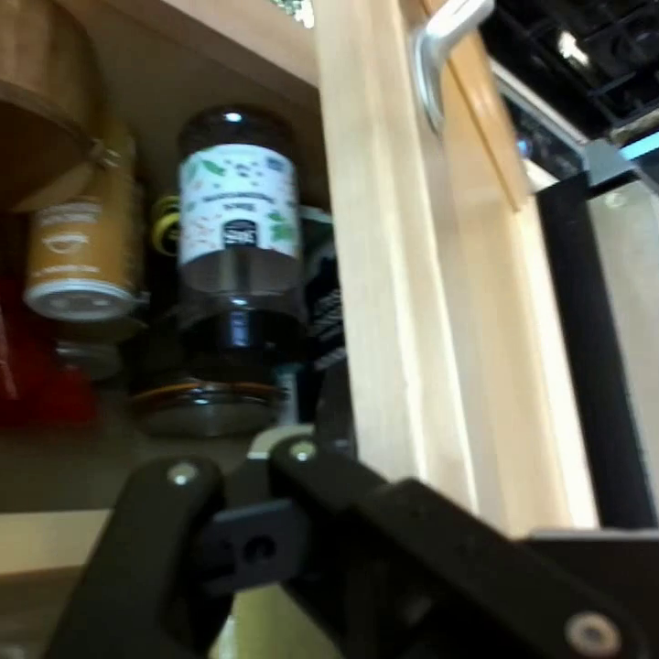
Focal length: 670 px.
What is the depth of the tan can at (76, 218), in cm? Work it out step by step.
Real size ≈ 5.6 cm
Opposite edges: (32, 215), (142, 223)
Size in pixels = √((142 − 32)² + (223 − 215)²) = 110 px
Depth = focal length × real size / size in pixels = 670 × 5.6 / 110 = 34.1 cm
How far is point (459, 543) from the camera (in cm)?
8.5
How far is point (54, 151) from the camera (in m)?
0.299
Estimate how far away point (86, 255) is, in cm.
33.6
